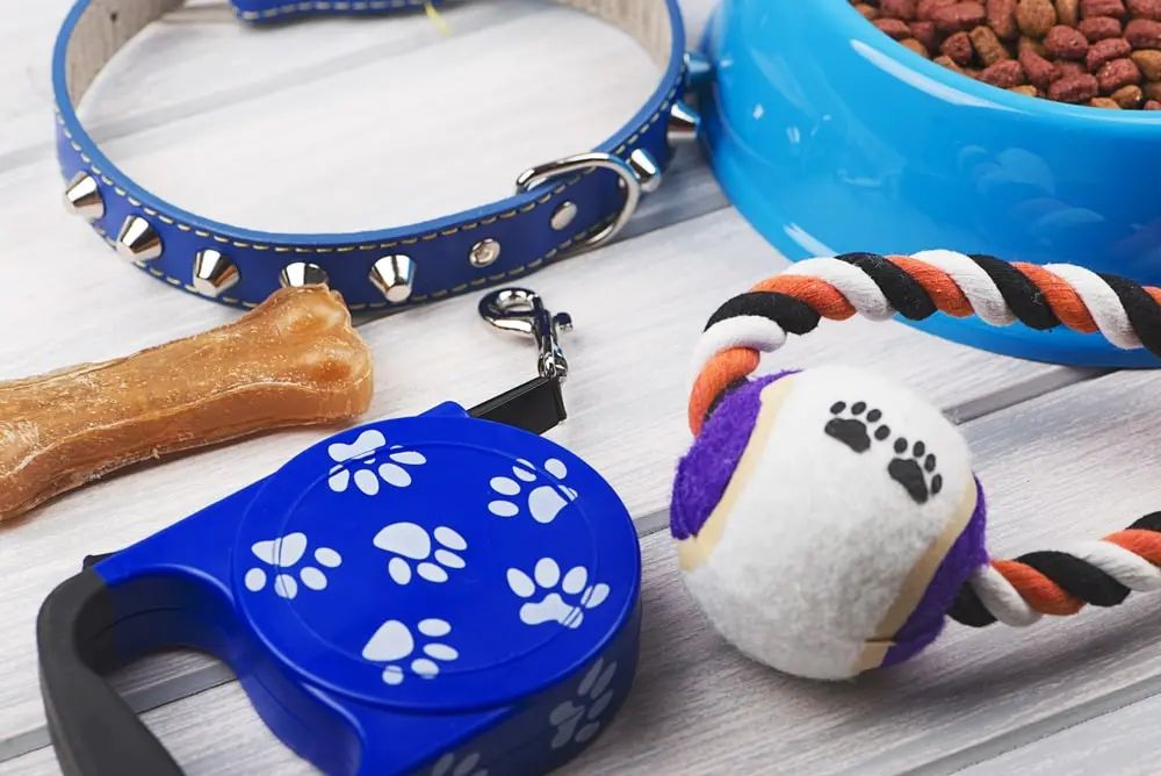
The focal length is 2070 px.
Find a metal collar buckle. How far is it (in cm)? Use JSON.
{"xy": [586, 164], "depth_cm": 52.4}
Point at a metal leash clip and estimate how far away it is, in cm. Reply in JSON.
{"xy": [549, 360], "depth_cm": 49.5}
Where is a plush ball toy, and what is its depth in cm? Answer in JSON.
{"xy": [827, 522], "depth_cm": 39.2}
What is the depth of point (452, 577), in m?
0.421
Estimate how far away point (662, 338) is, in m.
0.516
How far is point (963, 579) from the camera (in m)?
0.405
